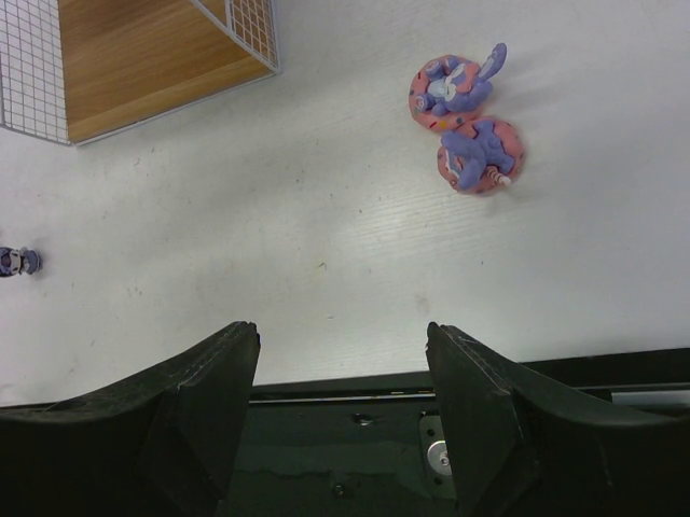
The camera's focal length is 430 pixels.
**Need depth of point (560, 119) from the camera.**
Estimated at 326 millimetres.

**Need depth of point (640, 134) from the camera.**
Estimated at 306 millimetres.

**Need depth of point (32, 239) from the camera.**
Estimated at 553 millimetres.

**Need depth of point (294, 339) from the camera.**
Estimated at 408 millimetres.

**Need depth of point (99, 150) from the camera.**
Estimated at 510 millimetres.

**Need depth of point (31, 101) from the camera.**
Estimated at 556 millimetres.

